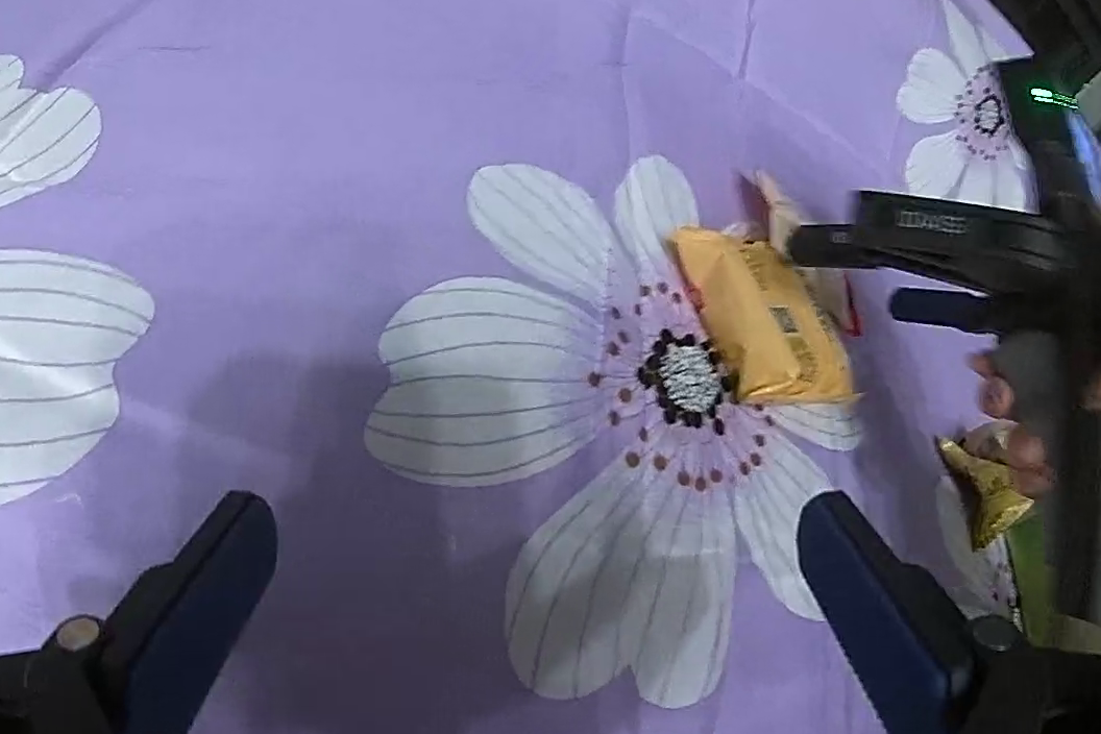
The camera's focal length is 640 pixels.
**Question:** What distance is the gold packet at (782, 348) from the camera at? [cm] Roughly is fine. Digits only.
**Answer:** 25

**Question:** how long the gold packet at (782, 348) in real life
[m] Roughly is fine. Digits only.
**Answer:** 0.08

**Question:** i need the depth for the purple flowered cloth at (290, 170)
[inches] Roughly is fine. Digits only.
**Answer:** 8

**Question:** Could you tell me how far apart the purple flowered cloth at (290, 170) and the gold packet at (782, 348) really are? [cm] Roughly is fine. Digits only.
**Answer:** 20

